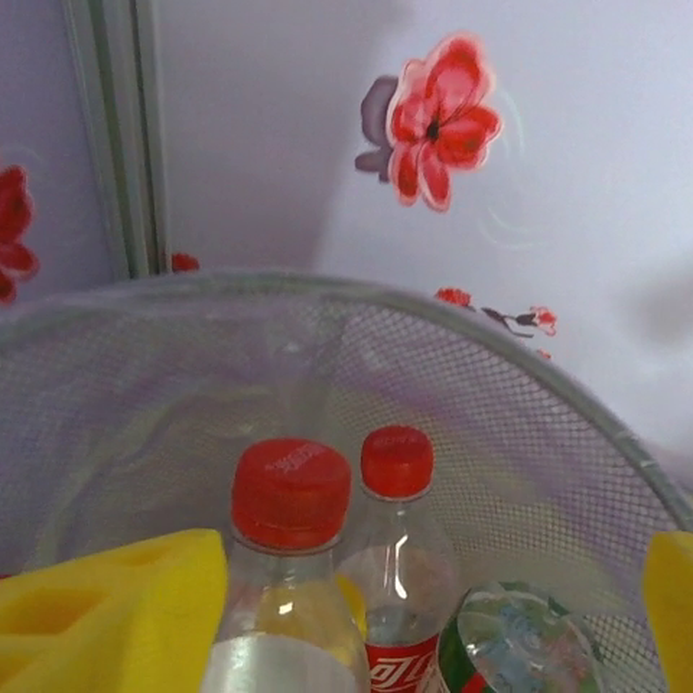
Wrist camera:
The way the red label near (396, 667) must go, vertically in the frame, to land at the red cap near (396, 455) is up.
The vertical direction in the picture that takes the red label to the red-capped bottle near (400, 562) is up.
